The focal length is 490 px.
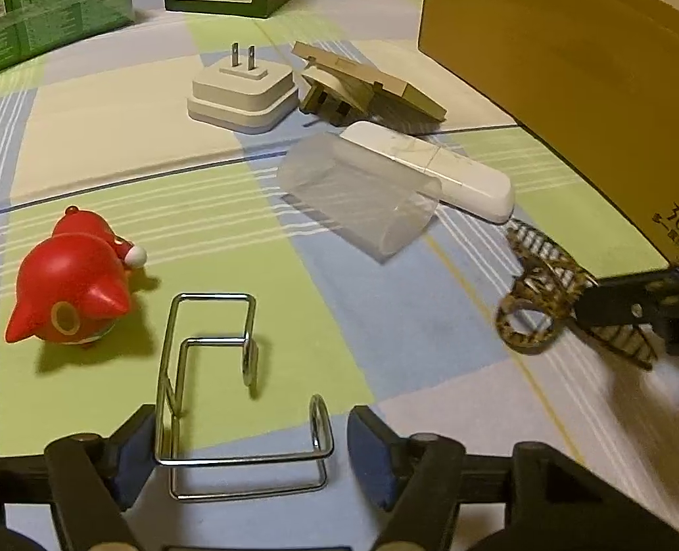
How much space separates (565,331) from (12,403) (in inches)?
9.82

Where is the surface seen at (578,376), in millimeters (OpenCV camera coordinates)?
(112, 44, 205)

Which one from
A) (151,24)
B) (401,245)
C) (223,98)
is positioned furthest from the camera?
(151,24)

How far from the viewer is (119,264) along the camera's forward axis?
0.180 metres

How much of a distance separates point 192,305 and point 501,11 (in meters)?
0.323

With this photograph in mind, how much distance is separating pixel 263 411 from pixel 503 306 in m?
0.117

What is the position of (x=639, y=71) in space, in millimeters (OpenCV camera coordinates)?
(194, -127, 248)

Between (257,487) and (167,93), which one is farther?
(167,93)

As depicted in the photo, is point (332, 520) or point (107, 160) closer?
point (332, 520)

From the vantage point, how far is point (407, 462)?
0.339 feet

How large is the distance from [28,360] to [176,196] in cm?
12.2

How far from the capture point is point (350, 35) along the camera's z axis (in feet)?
1.504

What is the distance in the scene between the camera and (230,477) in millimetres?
156

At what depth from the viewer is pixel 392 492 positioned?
4.06 inches

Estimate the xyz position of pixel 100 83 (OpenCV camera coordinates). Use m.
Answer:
(-0.189, -0.161, 0.346)

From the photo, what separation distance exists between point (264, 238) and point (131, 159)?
0.359 feet

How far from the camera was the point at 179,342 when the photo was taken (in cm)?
19.3

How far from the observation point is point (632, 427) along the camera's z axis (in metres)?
0.188

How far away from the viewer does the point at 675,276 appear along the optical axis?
166 mm

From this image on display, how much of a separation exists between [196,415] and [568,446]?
15.0 cm

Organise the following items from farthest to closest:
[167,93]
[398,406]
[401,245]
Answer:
[167,93] > [401,245] > [398,406]

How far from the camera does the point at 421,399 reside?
188mm

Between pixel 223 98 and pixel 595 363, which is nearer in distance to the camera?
pixel 595 363
